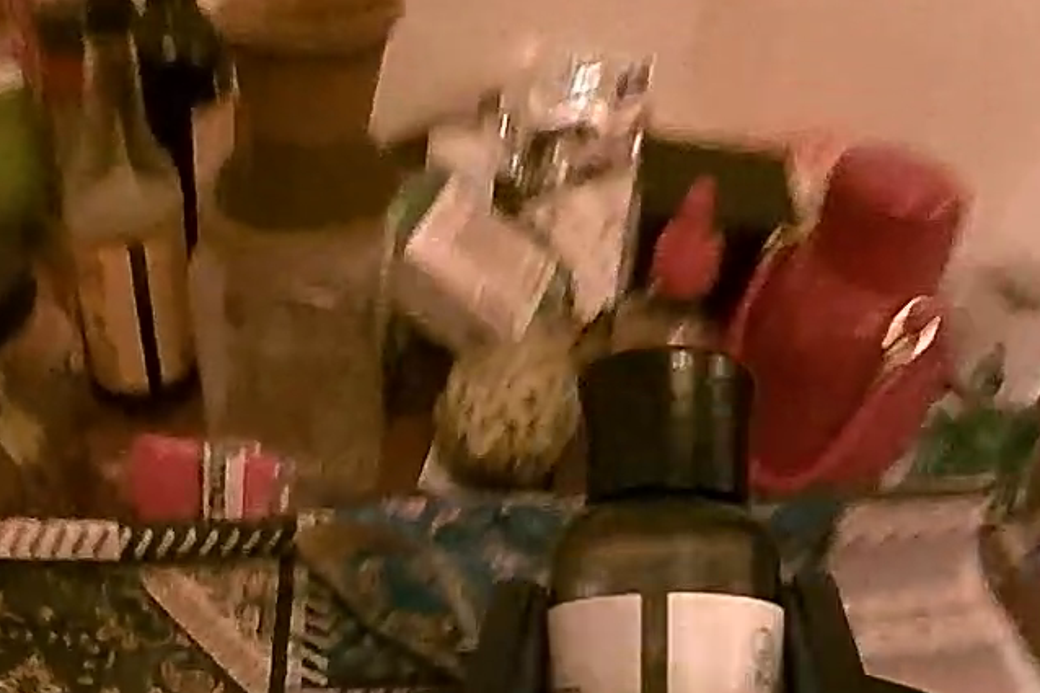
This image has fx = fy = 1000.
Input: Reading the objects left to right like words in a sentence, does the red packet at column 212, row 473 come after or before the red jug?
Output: before
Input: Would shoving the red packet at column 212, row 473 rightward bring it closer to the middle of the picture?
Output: yes
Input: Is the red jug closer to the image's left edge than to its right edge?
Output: no
